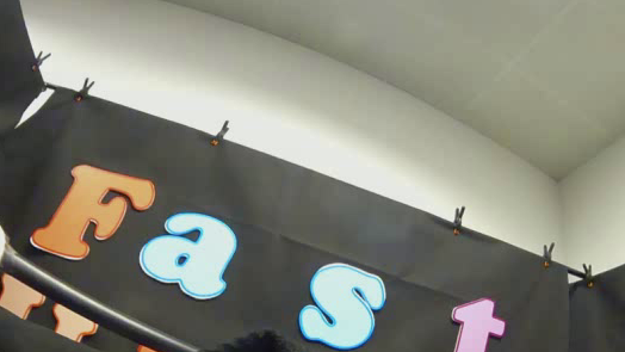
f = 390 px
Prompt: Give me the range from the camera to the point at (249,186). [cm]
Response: 102.5 centimeters

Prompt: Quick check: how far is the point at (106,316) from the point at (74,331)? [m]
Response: 0.612 meters

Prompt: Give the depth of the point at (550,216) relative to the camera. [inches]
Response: 79.7 inches

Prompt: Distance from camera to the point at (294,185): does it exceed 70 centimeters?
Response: yes

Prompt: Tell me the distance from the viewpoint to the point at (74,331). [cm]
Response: 64.8 centimeters

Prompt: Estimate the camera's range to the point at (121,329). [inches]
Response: 9.3 inches

